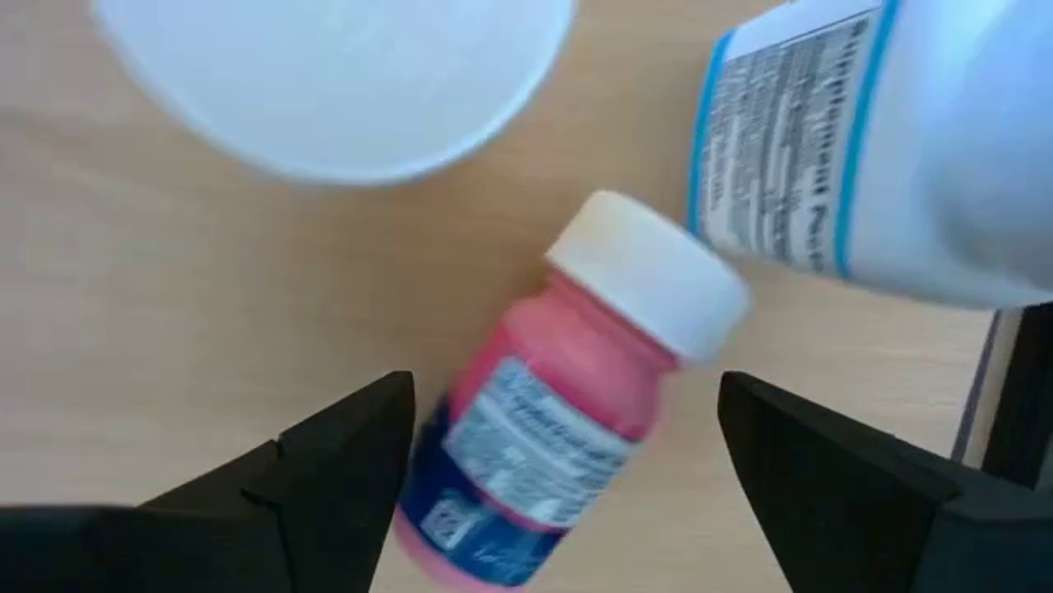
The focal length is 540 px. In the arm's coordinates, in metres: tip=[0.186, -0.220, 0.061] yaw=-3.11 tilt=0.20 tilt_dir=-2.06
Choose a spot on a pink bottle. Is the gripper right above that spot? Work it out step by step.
Pink bottle: at (538, 425)
Going straight down, the gripper lands at: (573, 390)
Error right in the picture ≈ -0.009 m
Error up in the picture ≈ -0.001 m
Picture right, in the arm's axes = (cos(yaw), sin(yaw)) = (cos(-3.11), sin(-3.11)) = (-1.000, -0.032)
Picture up, in the arm's axes = (-sin(yaw), cos(yaw)) = (0.032, -1.000)
Move = error right × picture right + error up × picture up = -0.009 × (-1.000, -0.032) + (-0.001) × (0.032, -1.000) = (0.009, 0.001) m
Target = tip + move = (0.186, -0.220) + (0.009, 0.001) = (0.195, -0.219) m
Length of the move = √(0.009² + 0.001²) = 0.009 m
Lined up (within 0.02 m)? 0.009 < 0.02, so yes
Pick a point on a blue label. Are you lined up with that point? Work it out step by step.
Blue label: at (487, 546)
Going straight down, the gripper lands at: (573, 390)
Error right in the picture ≈ -0.018 m
Error up in the picture ≈ -0.023 m
Picture right, in the arm's axes = (cos(yaw), sin(yaw)) = (cos(-3.11), sin(-3.11)) = (-1.000, -0.032)
Picture up, in the arm's axes = (-sin(yaw), cos(yaw)) = (0.032, -1.000)
Move = error right × picture right + error up × picture up = -0.018 × (-1.000, -0.032) + (-0.023) × (0.032, -1.000) = (0.017, 0.024) m
Target = tip + move = (0.186, -0.220) + (0.017, 0.024) = (0.203, -0.196) m
Length of the move = √(0.017² + 0.024²) = 0.029 m
Lined up (within 0.02 m)? 0.029 ≥ 0.02, so no
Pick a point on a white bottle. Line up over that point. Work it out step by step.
White bottle: at (872, 163)
Going straight down, the gripper lands at: (573, 390)
Error right in the picture ≈ 0.037 m
Error up in the picture ≈ 0.044 m
Picture right, in the arm's axes = (cos(yaw), sin(yaw)) = (cos(-3.11), sin(-3.11)) = (-1.000, -0.032)
Picture up, in the arm's axes = (-sin(yaw), cos(yaw)) = (0.032, -1.000)
Move = error right × picture right + error up × picture up = 0.037 × (-1.000, -0.032) + 0.044 × (0.032, -1.000) = (-0.036, -0.045) m
Target = tip + move = (0.186, -0.220) + (-0.036, -0.045) = (0.150, -0.265) m
Length of the move = √((-0.036)² + (-0.045)²) = 0.058 m
Lined up to begin with (within 0.02 m)? 0.058 ≥ 0.02, so no
